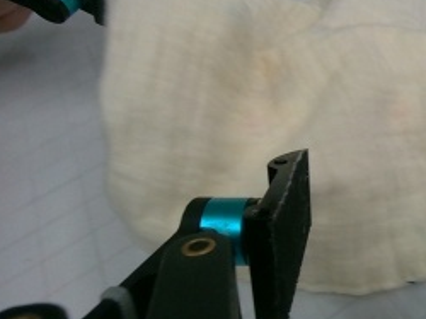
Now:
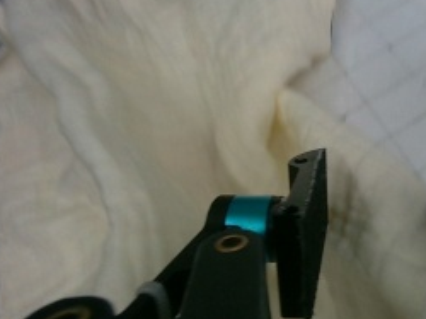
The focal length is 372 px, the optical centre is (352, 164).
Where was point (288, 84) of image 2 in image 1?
hidden
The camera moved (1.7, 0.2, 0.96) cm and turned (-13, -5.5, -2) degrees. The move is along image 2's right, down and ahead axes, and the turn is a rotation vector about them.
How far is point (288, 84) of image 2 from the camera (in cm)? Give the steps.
Same point in image 1: hidden, so can't triangulate
Depth by eye ≈ 16.0 cm
